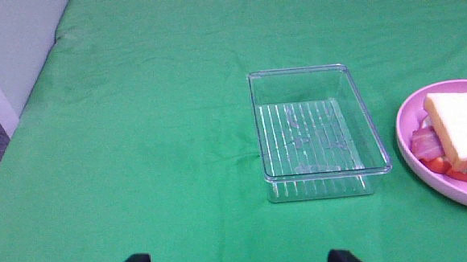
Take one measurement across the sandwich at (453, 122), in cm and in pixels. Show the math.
True span ≈ 10.3 cm
Endpoints: (453, 92), (453, 178)
Span in the image = 178 − 92 = 86 px
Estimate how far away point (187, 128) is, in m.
0.533
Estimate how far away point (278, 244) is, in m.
0.413
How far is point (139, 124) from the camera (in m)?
0.541
